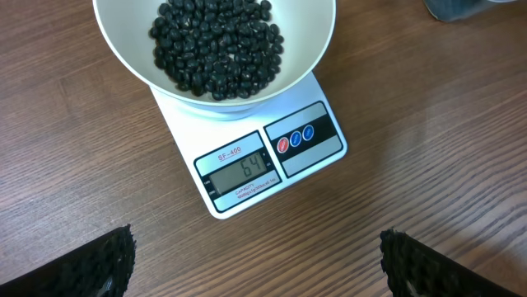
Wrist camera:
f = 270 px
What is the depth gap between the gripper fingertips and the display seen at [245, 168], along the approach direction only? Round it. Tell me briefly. About 15 centimetres along the axis.
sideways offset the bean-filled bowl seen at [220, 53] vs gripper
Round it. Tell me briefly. It's 4 centimetres left.
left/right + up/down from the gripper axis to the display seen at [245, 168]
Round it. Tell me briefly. Move the gripper 2 centimetres left and 6 centimetres down.
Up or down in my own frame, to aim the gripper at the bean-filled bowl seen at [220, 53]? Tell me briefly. Go up.
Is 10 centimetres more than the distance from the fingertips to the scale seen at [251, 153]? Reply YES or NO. NO
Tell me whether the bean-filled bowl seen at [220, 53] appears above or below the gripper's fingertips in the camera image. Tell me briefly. The bean-filled bowl seen at [220, 53] appears above the gripper's fingertips in the camera image.
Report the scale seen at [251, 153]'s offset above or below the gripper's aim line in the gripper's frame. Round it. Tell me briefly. Shift 4 centimetres down.
